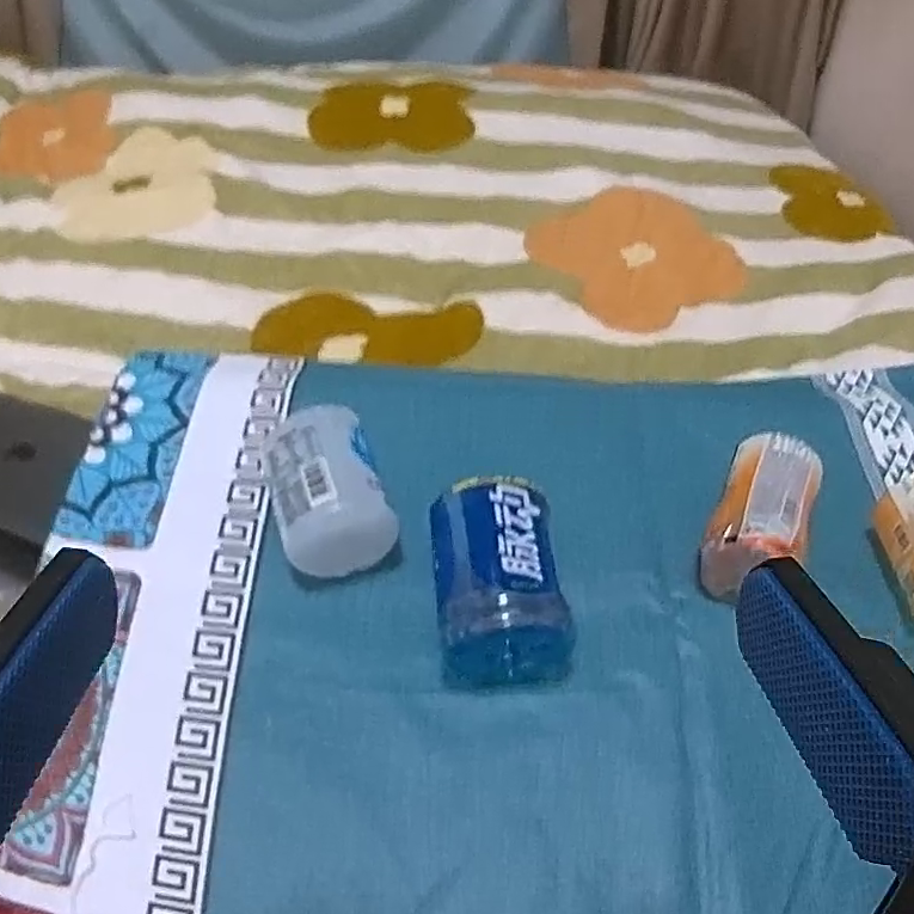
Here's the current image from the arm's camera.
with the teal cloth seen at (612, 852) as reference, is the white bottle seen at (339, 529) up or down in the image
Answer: up
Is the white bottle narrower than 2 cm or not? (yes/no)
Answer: No
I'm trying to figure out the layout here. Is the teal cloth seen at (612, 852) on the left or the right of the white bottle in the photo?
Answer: right
